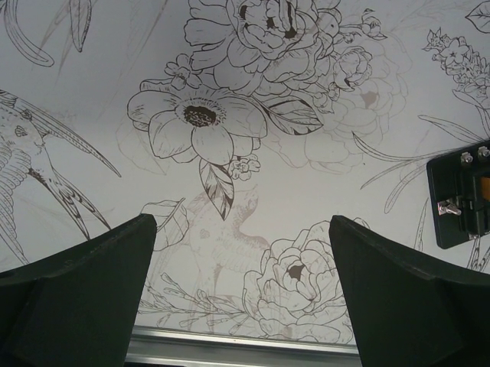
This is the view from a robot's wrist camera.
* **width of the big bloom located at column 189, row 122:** 5.4 cm
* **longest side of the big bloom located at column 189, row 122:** 9.9 cm
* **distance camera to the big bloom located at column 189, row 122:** 21.8 cm
